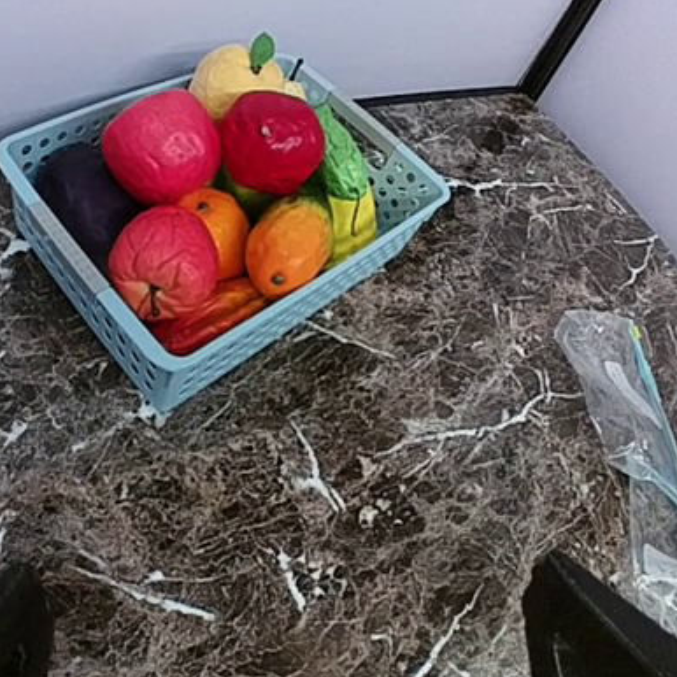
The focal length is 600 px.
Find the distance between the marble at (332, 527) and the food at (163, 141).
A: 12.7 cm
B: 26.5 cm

B

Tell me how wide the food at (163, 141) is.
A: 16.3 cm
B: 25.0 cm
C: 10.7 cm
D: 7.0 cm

D

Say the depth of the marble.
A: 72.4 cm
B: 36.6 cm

B

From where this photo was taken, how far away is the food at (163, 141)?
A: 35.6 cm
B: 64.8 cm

A

